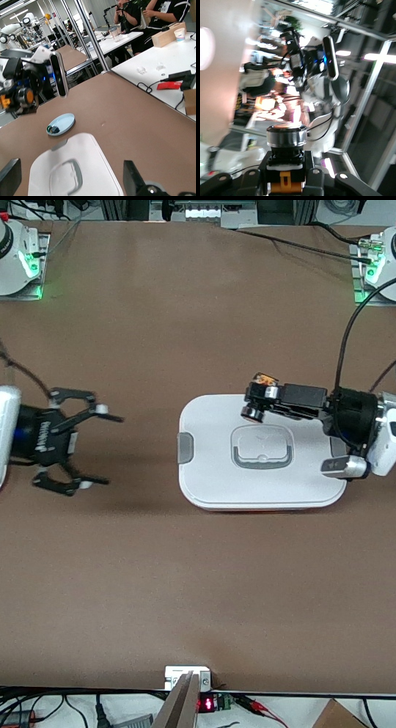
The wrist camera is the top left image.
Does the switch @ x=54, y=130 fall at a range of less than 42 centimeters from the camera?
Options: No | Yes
No
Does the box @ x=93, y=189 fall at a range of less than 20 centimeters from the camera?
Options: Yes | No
No
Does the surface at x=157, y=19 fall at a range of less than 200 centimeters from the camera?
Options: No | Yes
No
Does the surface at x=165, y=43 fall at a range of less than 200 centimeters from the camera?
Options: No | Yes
Yes
